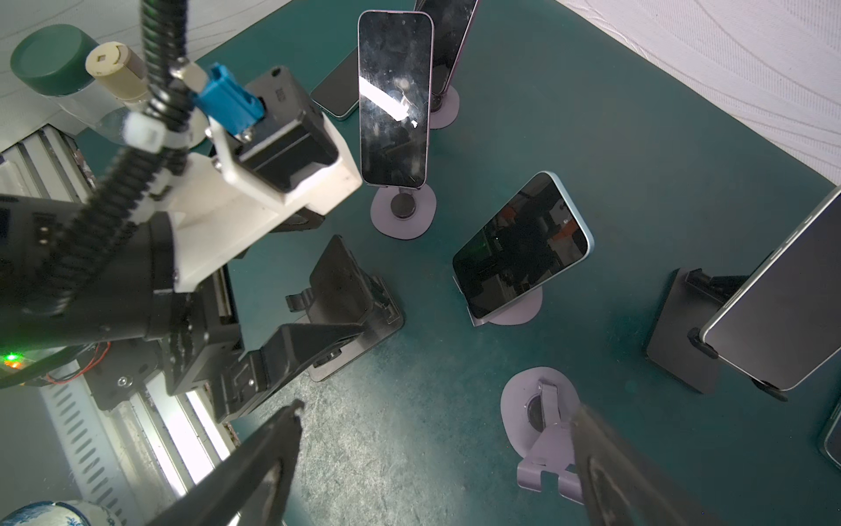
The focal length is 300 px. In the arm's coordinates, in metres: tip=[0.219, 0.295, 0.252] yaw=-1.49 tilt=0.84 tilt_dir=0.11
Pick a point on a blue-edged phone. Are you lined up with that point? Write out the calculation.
Blue-edged phone: pixel (535, 238)
Spot straight below the gripper: (441, 390)
Error right in the picture ≈ 0.078 m
Error up in the picture ≈ 0.109 m
Picture right, in the arm's axes = (cos(yaw), sin(yaw)) = (cos(-1.49), sin(-1.49)) = (0.081, -0.997)
Picture up, in the arm's axes = (-sin(yaw), cos(yaw)) = (0.997, 0.081)
Move = error right · picture right + error up · picture up = 0.078 · (0.081, -0.997) + 0.109 · (0.997, 0.081) = (0.115, -0.069) m
New position = tip + move = (0.219, 0.295) + (0.115, -0.069) = (0.334, 0.226) m
Distance to move = √(0.115² + (-0.069)²) = 0.134 m
Lined up (within 0.02 m)? 0.134 ≥ 0.02, so no
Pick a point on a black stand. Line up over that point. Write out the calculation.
Black stand: pixel (699, 293)
Spot straight below the gripper: (441, 390)
Error right in the picture ≈ 0.292 m
Error up in the picture ≈ 0.093 m
Picture right, in the arm's axes = (cos(yaw), sin(yaw)) = (cos(-1.49), sin(-1.49)) = (0.081, -0.997)
Picture up, in the arm's axes = (-sin(yaw), cos(yaw)) = (0.997, 0.081)
Move = error right · picture right + error up · picture up = 0.292 · (0.081, -0.997) + 0.093 · (0.997, 0.081) = (0.116, -0.284) m
New position = tip + move = (0.219, 0.295) + (0.116, -0.284) = (0.335, 0.011) m
Distance to move = √(0.116² + (-0.284)²) = 0.307 m
Already lined up (within 0.02 m)? 0.307 ≥ 0.02, so no
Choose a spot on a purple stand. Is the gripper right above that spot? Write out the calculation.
Purple stand: pixel (445, 115)
Spot straight below the gripper: (441, 390)
Error right in the picture ≈ 0.010 m
Error up in the picture ≈ 0.343 m
Picture right, in the arm's axes = (cos(yaw), sin(yaw)) = (cos(-1.49), sin(-1.49)) = (0.081, -0.997)
Picture up, in the arm's axes = (-sin(yaw), cos(yaw)) = (0.997, 0.081)
Move = error right · picture right + error up · picture up = 0.010 · (0.081, -0.997) + 0.343 · (0.997, 0.081) = (0.343, 0.018) m
New position = tip + move = (0.219, 0.295) + (0.343, 0.018) = (0.562, 0.313) m
Distance to move = √(0.343² + 0.018²) = 0.343 m
Lined up (within 0.02 m)? 0.343 ≥ 0.02, so no
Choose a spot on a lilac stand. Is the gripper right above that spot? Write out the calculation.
Lilac stand: pixel (544, 448)
Spot straight below the gripper: (441, 390)
Error right in the picture ≈ 0.083 m
Error up in the picture ≈ -0.039 m
Picture right, in the arm's axes = (cos(yaw), sin(yaw)) = (cos(-1.49), sin(-1.49)) = (0.081, -0.997)
Picture up, in the arm's axes = (-sin(yaw), cos(yaw)) = (0.997, 0.081)
Move = error right · picture right + error up · picture up = 0.083 · (0.081, -0.997) + (-0.039) · (0.997, 0.081) = (-0.032, -0.086) m
New position = tip + move = (0.219, 0.295) + (-0.032, -0.086) = (0.187, 0.209) m
Distance to move = √((-0.032)² + (-0.086)²) = 0.092 m
Lined up (within 0.02 m)? 0.092 ≥ 0.02, so no
